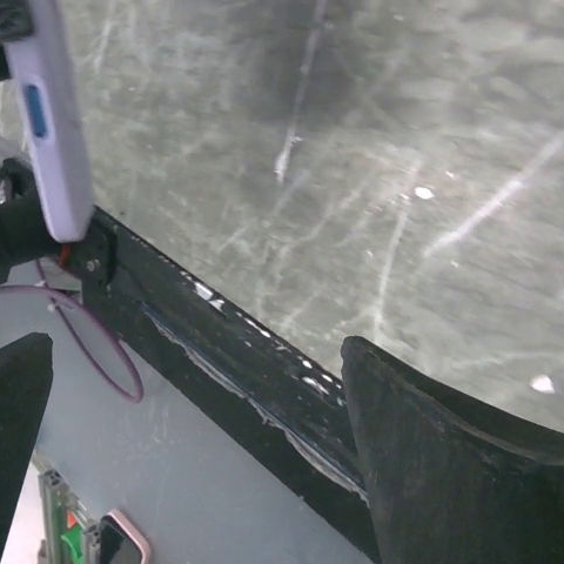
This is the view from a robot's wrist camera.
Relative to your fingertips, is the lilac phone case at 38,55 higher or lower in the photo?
Higher.

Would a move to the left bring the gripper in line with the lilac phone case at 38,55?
Yes.

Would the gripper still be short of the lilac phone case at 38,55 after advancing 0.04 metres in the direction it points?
Yes.

